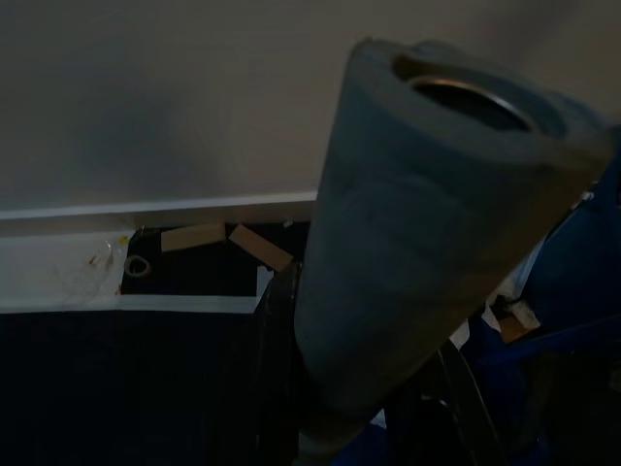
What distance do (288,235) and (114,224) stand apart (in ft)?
1.019

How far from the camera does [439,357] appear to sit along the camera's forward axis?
0.227 feet

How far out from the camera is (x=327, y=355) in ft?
0.202

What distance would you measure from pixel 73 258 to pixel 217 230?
0.895 ft

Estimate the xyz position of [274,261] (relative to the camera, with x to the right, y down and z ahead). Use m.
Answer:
(-0.067, 0.047, 0.667)

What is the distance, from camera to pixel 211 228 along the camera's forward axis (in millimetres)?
693

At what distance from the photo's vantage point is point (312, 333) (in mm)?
62

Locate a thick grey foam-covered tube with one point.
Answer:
[426,215]

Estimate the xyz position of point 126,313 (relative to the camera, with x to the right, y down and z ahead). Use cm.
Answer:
(-32.0, 13.6, 66.8)

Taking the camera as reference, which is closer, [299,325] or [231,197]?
[299,325]

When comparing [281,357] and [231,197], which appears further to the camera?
[231,197]

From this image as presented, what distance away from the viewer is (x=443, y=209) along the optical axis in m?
0.049

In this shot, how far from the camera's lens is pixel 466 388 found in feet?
0.214

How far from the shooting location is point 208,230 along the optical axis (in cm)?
69.3

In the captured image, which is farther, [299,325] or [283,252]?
[283,252]

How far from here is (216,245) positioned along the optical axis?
691mm

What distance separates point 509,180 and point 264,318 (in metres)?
0.046

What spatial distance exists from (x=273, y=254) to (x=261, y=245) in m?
0.027
